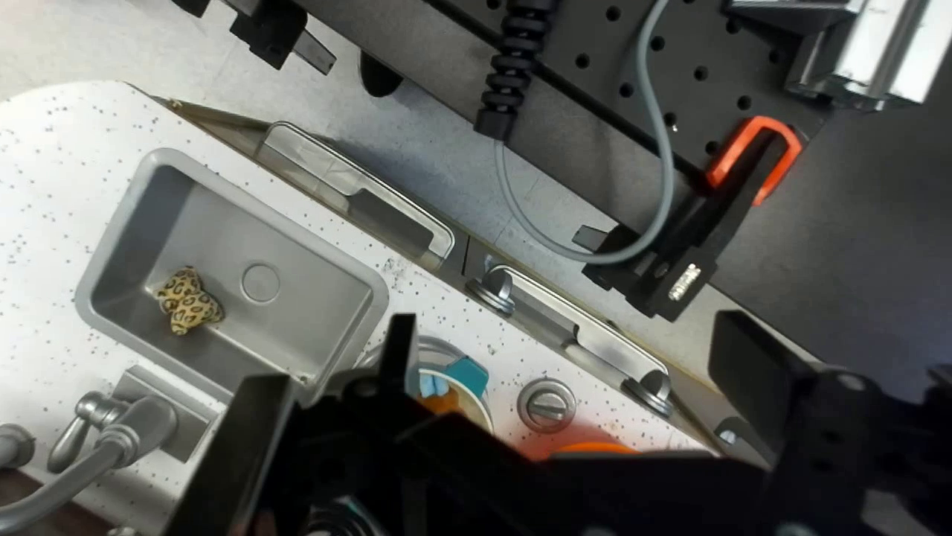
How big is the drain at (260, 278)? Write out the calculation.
Actual size ≈ 4.0 cm
Edges: (260, 264), (260, 302)
Apparent size = 302 - 264 = 38 px
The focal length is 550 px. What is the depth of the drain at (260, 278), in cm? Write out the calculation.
Distance from the camera = focal length × actual size / apparent size = 550 × 4.0 / 38 = 57.9 cm
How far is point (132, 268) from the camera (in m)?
0.540
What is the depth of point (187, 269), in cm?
56.3
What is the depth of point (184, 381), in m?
0.522
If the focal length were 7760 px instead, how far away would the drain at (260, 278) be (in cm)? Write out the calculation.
Distance from the camera = focal length × actual size / apparent size = 7760 × 4.0 / 38 = 816.8 cm
